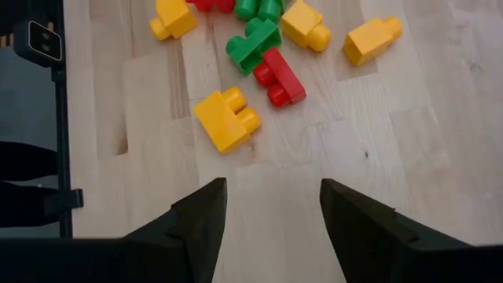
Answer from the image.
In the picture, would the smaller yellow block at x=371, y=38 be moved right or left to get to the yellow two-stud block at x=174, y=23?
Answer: Left.
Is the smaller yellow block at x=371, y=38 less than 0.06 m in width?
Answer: Yep.
